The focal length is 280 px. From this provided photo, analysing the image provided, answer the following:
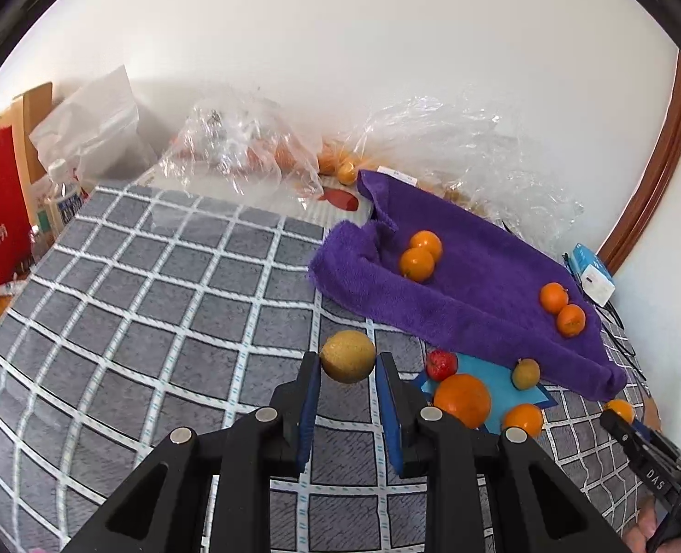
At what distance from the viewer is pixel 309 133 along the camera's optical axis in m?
0.349

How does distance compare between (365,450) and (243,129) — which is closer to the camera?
(365,450)

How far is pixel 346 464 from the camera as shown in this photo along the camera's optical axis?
12.6 cm

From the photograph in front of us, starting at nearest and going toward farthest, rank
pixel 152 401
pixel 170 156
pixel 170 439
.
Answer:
pixel 170 439
pixel 152 401
pixel 170 156

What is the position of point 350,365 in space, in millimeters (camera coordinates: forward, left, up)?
(110, -4, -36)

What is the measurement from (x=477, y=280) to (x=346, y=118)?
32.0 cm

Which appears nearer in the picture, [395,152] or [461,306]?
[461,306]

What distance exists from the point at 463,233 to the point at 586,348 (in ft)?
0.763

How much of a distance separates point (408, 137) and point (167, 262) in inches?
14.25

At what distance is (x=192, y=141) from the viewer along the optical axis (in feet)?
0.813

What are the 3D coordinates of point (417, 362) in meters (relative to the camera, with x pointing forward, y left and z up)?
(0.191, -0.055, -0.061)

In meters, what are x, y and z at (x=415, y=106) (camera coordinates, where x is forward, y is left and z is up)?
(0.345, -0.106, 0.247)

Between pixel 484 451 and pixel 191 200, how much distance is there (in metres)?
0.280

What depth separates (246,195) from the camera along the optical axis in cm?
25.9

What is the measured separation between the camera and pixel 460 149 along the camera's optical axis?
0.391 meters

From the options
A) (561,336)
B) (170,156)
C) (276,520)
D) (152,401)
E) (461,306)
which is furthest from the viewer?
(561,336)

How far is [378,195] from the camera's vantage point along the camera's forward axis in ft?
0.955

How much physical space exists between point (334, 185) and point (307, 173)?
0.111m

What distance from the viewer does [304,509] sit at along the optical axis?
0.103 meters

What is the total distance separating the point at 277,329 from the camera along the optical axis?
0.582 ft

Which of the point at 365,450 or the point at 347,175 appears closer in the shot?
the point at 365,450

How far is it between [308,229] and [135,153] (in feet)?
1.186

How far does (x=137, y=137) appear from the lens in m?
0.339
